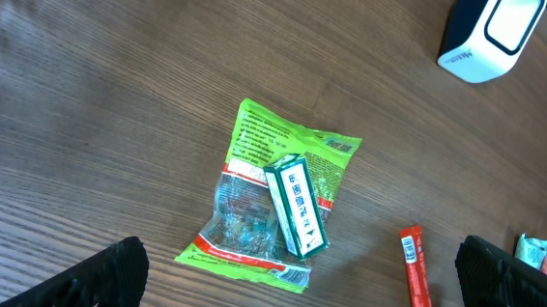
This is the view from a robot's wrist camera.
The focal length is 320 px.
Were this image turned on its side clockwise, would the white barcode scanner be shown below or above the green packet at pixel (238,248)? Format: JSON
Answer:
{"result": "below"}
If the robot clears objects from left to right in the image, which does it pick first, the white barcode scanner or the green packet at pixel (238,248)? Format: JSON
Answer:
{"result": "the green packet"}
